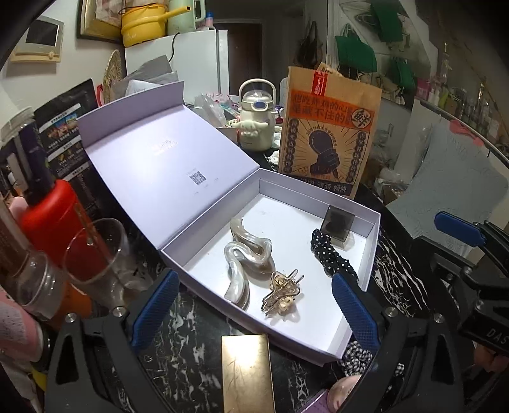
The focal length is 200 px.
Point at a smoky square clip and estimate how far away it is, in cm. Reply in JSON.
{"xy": [339, 224], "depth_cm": 26.7}
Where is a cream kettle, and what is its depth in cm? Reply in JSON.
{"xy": [256, 121], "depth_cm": 43.5}
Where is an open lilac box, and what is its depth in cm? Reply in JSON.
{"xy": [286, 341], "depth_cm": 15.2}
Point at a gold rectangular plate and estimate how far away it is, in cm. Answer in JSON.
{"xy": [248, 372], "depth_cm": 13.1}
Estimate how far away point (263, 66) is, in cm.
285.4
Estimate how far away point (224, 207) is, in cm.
28.7
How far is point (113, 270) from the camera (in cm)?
13.3
